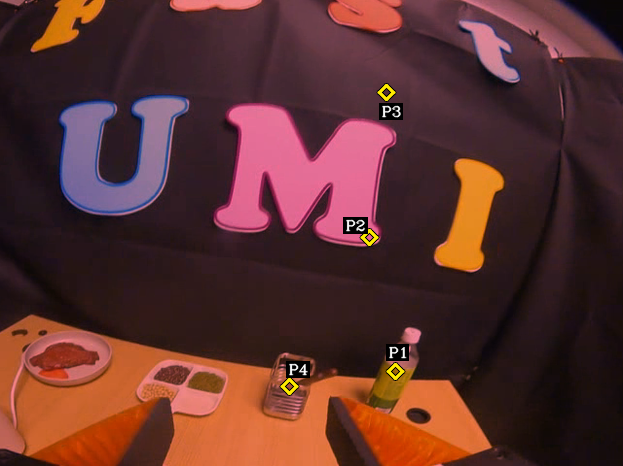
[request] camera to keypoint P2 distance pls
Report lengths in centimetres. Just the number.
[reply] 72.7
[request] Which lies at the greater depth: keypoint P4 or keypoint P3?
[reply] keypoint P3
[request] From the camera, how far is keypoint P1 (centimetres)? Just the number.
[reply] 50.1
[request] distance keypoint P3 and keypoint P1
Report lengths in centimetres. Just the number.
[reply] 69.6
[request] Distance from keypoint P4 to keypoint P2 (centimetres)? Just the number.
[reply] 41.2
